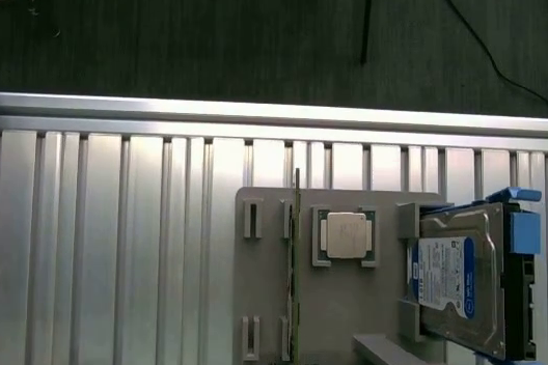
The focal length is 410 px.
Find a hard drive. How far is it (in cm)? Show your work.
Pixel: (470, 260)
Edges: (470, 347), (475, 205)
Size in pixels = √((475 − 470)² + (347 − 205)²) = 142 px
True size ≈ 10.1 cm
Depth = focal length × true size ÷ size in pixels = 410 × 10.1 ÷ 142 = 29.2 cm
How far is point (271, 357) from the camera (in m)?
0.385
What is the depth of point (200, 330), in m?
0.389
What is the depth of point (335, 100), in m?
1.287
